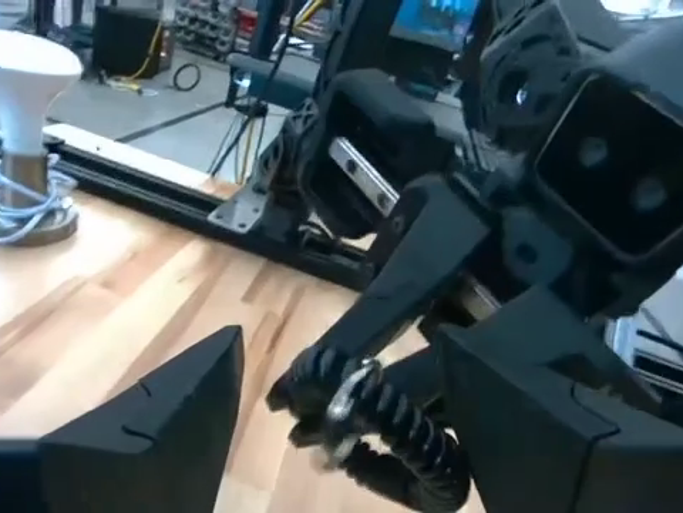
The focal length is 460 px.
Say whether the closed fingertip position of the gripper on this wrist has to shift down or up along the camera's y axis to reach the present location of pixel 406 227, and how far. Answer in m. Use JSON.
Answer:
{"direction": "up", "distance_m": 0.029}

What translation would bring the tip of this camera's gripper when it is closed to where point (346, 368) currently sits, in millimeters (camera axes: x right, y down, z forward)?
(1, 7, 3)

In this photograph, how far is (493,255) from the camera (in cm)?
14.7

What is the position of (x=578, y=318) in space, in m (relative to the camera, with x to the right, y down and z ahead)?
(0.061, 0.016, 0.124)

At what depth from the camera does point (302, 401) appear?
4.32 inches

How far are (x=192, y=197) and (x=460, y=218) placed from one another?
49.4 centimetres

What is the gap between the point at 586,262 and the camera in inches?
5.66

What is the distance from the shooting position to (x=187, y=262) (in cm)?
47.8

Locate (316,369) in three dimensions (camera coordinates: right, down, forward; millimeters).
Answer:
(-6, 27, 110)

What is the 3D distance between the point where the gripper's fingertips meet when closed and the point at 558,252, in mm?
77

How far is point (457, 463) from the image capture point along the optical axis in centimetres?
11.4

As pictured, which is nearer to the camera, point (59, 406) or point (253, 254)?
point (59, 406)

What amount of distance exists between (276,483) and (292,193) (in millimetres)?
313

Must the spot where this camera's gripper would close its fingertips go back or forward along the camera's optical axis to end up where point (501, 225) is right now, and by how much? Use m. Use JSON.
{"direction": "forward", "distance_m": 0.040}

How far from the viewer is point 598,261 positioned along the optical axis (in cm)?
14.2

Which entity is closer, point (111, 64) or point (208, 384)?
point (208, 384)

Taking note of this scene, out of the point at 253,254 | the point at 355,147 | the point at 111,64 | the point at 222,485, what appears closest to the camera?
the point at 355,147

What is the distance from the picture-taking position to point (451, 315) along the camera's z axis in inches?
5.95

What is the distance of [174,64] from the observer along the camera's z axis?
181.96 inches

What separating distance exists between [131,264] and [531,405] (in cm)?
44.0

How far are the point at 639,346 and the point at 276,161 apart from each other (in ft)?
1.609

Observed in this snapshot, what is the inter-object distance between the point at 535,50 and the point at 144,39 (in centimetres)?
445.6

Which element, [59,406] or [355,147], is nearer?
[355,147]

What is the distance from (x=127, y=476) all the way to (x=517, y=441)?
0.060 m

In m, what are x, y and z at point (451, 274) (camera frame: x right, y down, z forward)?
(0.031, 0.005, 0.133)

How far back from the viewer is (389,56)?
1.037 m

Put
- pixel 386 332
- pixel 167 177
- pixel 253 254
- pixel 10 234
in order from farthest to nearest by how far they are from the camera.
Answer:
pixel 167 177 > pixel 253 254 > pixel 10 234 > pixel 386 332
